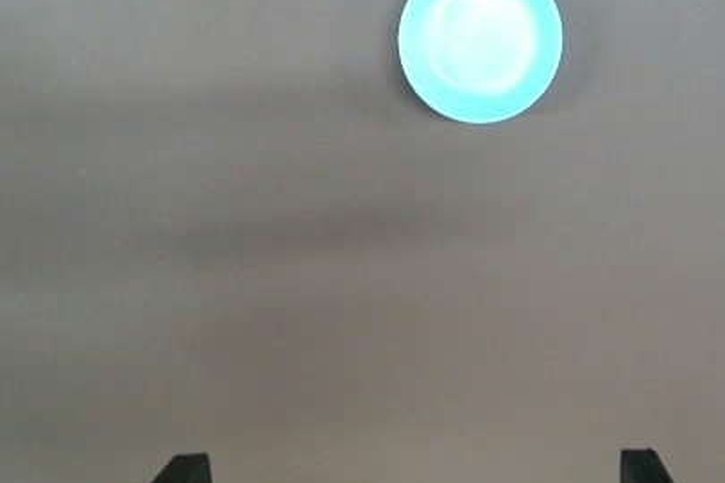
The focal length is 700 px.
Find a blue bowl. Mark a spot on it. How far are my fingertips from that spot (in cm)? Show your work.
Where the fingertips would meet: pixel (417, 462), depth ≈ 16.4 cm
Blue bowl: pixel (480, 27), depth ≈ 53.8 cm
Forward = object depth - fingertip depth = 53.8 - 16.4 = 37.4 cm
Right of the fingertips ≈ 2.5 cm
Down from the fingertips ≈ -20.2 cm
Straight-line distance = sqrt(forward^2 + right^2 + down^2) = sqrt(37.4^2 + 2.5^2 + (-20.2)^2) = 42.6 cm
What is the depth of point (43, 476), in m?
0.695
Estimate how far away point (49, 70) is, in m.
0.566
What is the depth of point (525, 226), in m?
0.595
